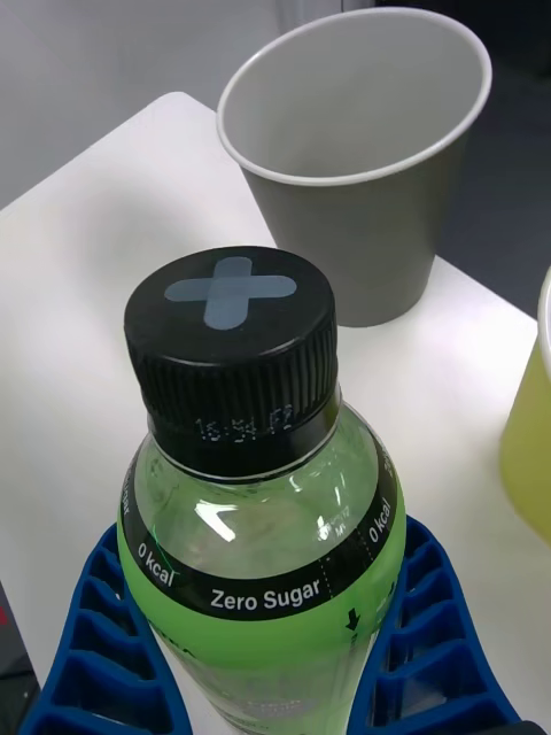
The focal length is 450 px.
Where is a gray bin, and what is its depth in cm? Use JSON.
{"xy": [356, 194], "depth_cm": 31.1}
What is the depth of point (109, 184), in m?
0.739
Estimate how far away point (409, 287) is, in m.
0.458
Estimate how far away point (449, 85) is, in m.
0.376
